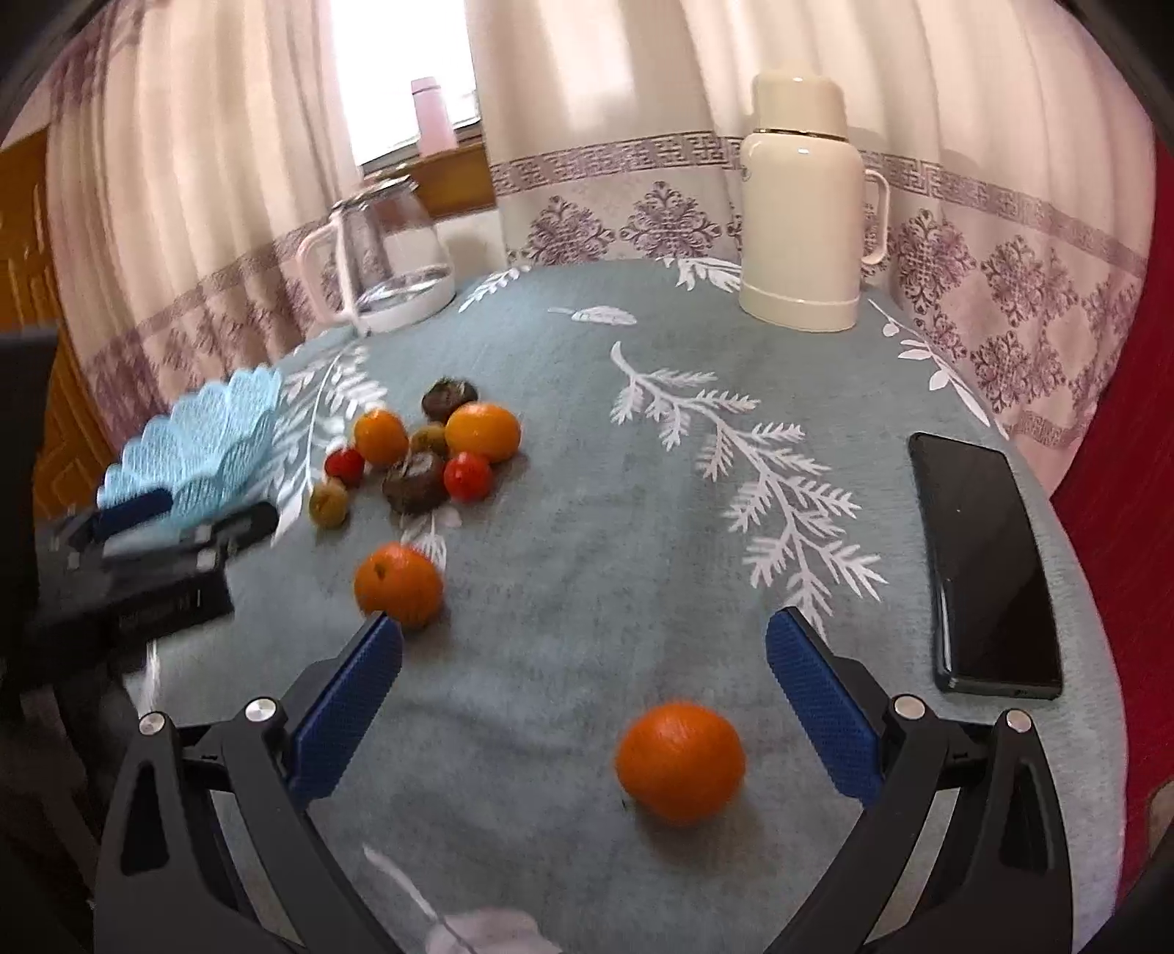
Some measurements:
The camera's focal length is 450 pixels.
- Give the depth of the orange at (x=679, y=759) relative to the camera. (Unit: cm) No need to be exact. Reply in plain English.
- Measured from the camera, the orange at (x=679, y=759) is 10 cm away.
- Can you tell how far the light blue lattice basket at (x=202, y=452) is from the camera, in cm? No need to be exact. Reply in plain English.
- Relative to the camera, the light blue lattice basket at (x=202, y=452) sits at a depth of 33 cm.
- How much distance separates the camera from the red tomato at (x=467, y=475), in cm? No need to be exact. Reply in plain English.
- The camera sees the red tomato at (x=467, y=475) at a depth of 23 cm.
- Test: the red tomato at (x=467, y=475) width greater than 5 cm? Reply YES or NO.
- NO.
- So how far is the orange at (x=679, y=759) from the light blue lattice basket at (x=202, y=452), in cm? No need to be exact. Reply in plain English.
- The straight-line distance between the orange at (x=679, y=759) and the light blue lattice basket at (x=202, y=452) is 48 cm.
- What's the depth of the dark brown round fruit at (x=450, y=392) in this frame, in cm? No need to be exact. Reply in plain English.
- The dark brown round fruit at (x=450, y=392) appears at a camera distance of 30 cm.
